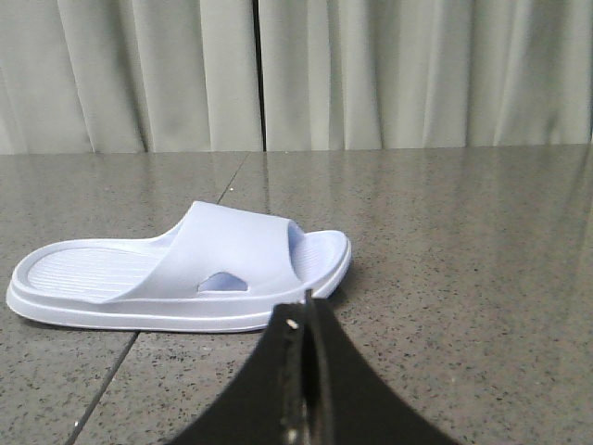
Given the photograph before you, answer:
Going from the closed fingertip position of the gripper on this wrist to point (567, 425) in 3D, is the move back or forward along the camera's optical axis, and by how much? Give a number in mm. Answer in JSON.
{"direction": "forward", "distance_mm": 98}

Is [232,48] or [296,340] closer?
[296,340]

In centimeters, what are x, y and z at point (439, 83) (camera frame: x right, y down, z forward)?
(21.7, -19.0, 68.3)

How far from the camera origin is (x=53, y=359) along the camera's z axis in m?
0.27

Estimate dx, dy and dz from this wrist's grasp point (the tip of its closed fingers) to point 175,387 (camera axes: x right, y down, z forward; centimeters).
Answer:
(-6.6, 6.2, 13.1)

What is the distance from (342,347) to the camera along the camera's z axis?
0.09 metres

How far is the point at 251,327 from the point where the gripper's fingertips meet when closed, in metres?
0.18

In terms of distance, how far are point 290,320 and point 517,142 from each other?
732 millimetres

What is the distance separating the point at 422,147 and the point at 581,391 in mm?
533

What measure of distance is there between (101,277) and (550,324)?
0.30 m

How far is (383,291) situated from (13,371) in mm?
237

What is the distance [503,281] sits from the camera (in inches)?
13.30

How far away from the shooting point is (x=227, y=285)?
291mm

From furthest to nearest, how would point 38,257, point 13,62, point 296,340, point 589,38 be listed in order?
point 13,62
point 589,38
point 38,257
point 296,340

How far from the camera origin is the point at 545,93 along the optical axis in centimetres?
69.9

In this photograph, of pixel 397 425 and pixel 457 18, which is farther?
pixel 457 18

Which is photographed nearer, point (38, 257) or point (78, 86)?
point (38, 257)

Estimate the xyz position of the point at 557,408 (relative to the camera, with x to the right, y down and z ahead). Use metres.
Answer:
(0.129, 0.096, 0.224)

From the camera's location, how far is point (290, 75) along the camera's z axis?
2.285 feet

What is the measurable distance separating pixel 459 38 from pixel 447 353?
53.5cm

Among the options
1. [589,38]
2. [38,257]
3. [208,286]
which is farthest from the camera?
[589,38]

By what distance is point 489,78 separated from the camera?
2.266 feet

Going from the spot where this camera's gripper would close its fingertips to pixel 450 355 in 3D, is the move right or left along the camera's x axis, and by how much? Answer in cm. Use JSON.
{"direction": "right", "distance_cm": 8.7}

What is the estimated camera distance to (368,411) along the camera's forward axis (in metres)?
0.07

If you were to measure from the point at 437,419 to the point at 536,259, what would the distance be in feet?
0.67

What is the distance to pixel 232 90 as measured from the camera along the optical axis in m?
0.72

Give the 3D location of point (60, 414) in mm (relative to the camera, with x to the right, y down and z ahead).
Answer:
(-117, 102, 231)
